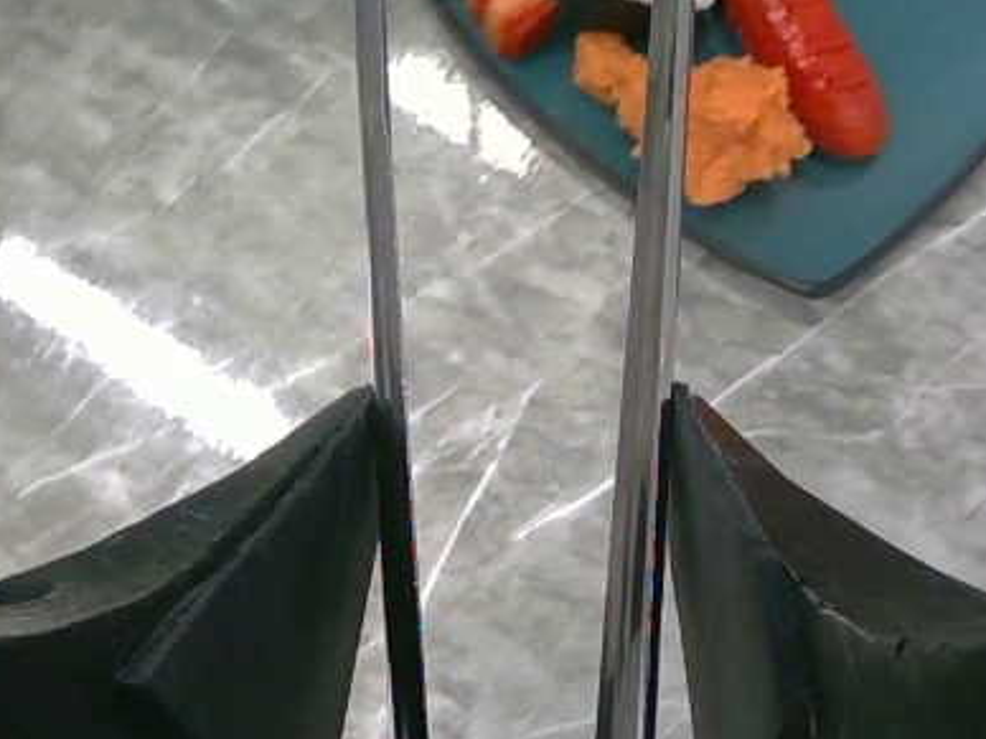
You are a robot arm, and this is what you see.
Relative to the hand, does the teal plate at column 972, row 11 fall on the left or right?
right
Would the teal plate at column 972, row 11 remain out ahead of the end effector after it moves 10 cm forward?
yes
If I wanted my jaws lined up with the food at column 778, row 3, how far would I slide sideways? (Unit: cm)
right: 6.7
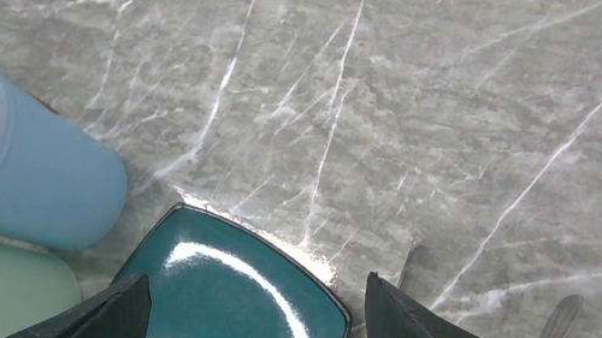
Relative to the hand, does the teal plate at column 247, row 332 fall on the left or right?
left
Would the teal plate at column 247, row 332 remain out ahead of the end effector after it moves 10 cm forward?
no
